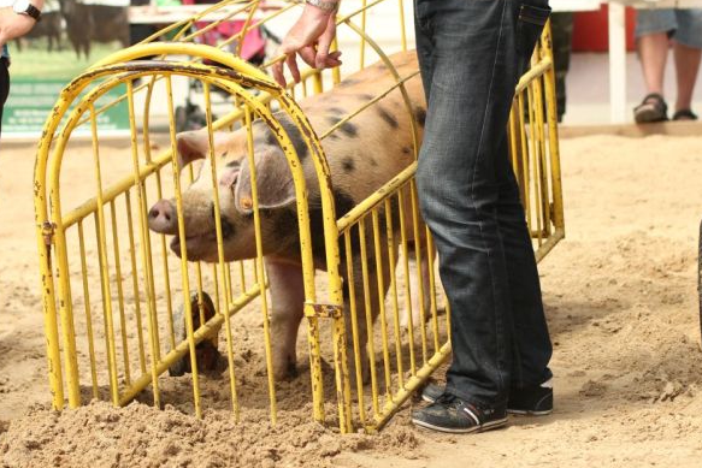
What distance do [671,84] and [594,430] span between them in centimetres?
1451

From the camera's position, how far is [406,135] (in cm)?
953

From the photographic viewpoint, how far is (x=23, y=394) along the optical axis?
9.64 meters

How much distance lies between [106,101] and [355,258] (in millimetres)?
9989

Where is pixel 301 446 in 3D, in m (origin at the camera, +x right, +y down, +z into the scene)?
(-0.13, 0.55, 7.52)

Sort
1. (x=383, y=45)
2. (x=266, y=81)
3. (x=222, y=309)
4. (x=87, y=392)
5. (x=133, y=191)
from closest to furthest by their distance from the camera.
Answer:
(x=266, y=81), (x=87, y=392), (x=222, y=309), (x=133, y=191), (x=383, y=45)

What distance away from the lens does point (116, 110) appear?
19.0 m

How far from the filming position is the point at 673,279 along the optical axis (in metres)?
11.7

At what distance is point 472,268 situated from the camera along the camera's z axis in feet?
25.9

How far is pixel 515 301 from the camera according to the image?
8236 mm

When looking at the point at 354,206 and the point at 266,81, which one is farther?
the point at 354,206

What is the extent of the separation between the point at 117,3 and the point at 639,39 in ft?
11.3

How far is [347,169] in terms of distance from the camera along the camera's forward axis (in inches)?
355

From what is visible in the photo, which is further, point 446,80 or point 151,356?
point 151,356

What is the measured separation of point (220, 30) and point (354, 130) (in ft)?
31.1

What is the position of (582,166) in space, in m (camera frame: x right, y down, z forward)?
(1.29, -0.38, 16.20)

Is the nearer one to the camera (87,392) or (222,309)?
(87,392)

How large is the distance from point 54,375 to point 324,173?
0.98 m

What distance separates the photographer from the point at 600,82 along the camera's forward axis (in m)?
23.5

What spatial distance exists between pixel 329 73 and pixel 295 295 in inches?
394

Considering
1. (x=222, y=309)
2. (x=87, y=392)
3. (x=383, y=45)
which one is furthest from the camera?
(x=383, y=45)

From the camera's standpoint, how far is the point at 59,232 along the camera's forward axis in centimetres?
775

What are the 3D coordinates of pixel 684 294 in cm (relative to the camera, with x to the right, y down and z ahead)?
(127, 23, 1111)
